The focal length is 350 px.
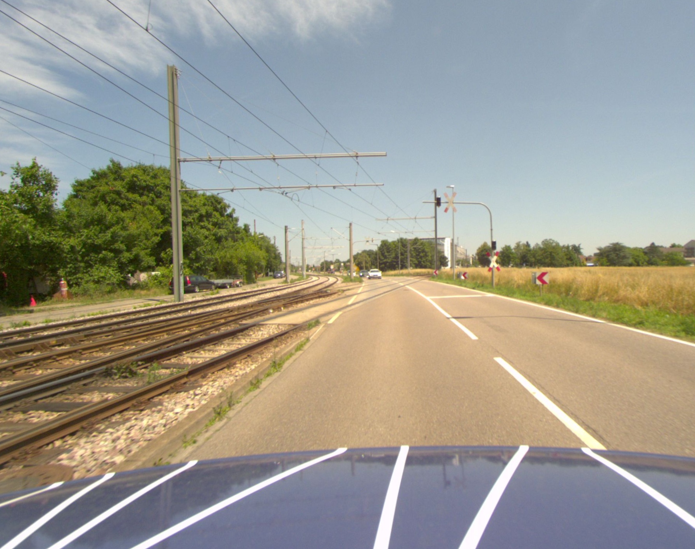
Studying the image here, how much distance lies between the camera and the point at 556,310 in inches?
423

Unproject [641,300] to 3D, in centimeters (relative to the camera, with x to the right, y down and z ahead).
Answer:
(884, 78, 924)

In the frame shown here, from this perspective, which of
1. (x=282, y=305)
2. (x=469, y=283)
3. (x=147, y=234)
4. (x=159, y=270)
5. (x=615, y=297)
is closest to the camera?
(x=615, y=297)

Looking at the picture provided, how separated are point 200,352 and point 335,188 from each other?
12.2 metres

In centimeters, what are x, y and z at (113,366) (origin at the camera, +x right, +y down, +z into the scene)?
(-405, 163, 714)

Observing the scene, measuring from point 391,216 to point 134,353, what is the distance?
36622mm

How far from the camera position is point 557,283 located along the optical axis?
48.8 feet

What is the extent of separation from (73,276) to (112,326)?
1544 centimetres

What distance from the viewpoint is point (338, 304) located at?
16.1m

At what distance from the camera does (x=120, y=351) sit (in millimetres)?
9008

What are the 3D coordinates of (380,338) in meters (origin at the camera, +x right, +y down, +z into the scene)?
(0.84, 1.47, 8.11)

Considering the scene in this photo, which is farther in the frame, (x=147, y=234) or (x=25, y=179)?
(x=147, y=234)

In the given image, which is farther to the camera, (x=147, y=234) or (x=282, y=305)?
(x=147, y=234)

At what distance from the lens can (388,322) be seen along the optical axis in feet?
34.1

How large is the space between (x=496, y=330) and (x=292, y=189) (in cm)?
1387

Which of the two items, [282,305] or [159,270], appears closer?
[282,305]

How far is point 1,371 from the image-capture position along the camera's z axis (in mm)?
7957

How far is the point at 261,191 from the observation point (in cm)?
1940

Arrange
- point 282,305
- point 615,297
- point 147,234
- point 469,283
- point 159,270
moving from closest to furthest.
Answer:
point 615,297, point 282,305, point 469,283, point 147,234, point 159,270

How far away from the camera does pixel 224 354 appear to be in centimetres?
838

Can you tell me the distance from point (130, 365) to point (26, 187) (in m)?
23.7

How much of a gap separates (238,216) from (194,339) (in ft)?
124

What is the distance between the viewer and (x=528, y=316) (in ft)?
32.4
